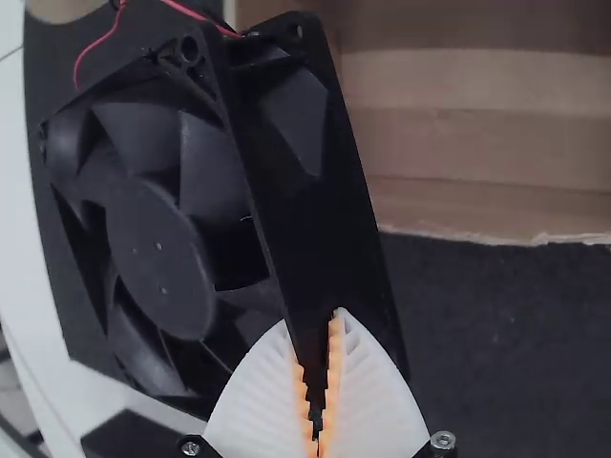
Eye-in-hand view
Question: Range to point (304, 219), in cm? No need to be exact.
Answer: 14 cm

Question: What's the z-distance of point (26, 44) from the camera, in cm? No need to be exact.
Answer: 44 cm

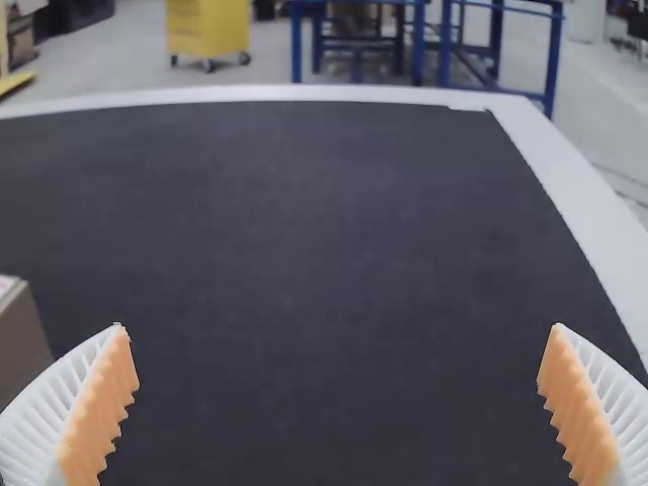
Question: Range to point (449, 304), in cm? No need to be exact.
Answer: 44 cm

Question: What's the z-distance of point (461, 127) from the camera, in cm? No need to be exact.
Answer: 84 cm

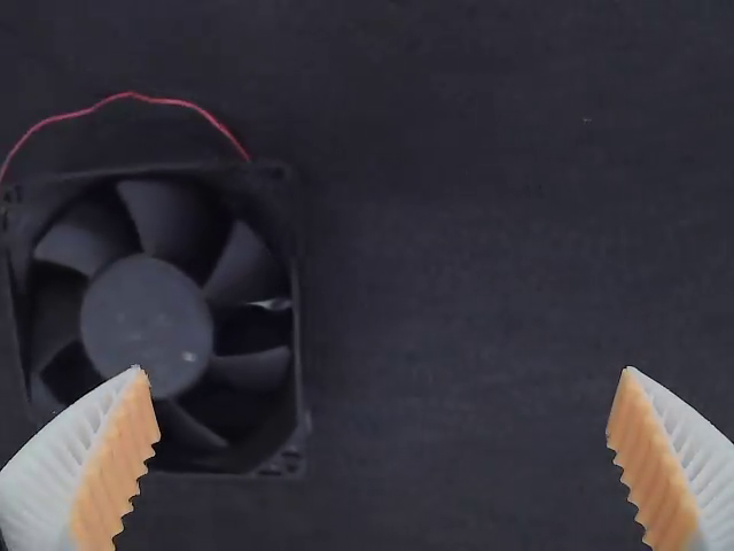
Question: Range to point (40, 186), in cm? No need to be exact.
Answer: 16 cm

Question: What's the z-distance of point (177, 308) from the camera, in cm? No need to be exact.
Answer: 17 cm

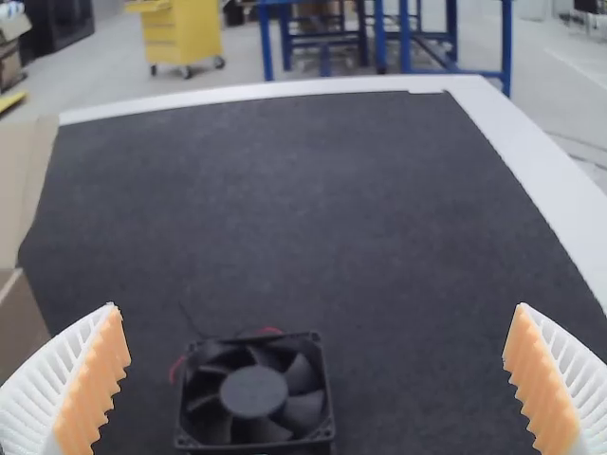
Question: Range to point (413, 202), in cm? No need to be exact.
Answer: 56 cm

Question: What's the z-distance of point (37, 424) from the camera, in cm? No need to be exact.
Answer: 9 cm

